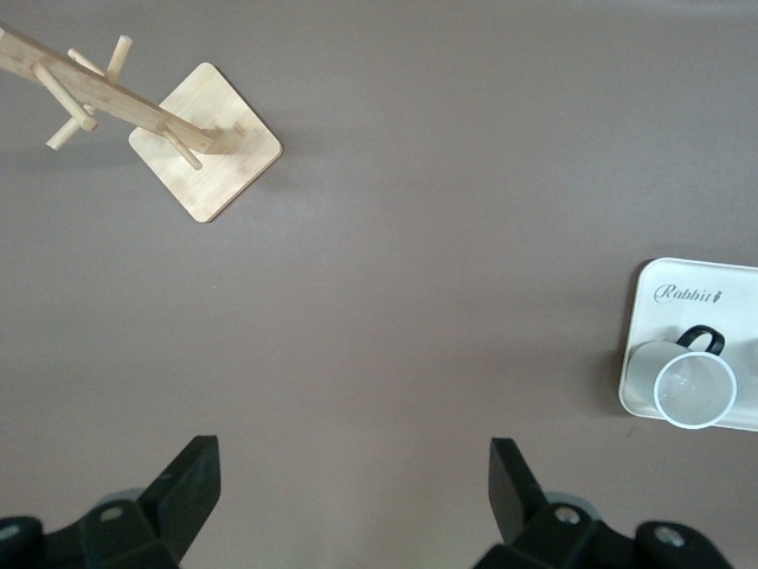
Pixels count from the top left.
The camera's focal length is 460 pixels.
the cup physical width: 13.5 centimetres.
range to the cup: 61.9 centimetres.
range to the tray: 61.8 centimetres.
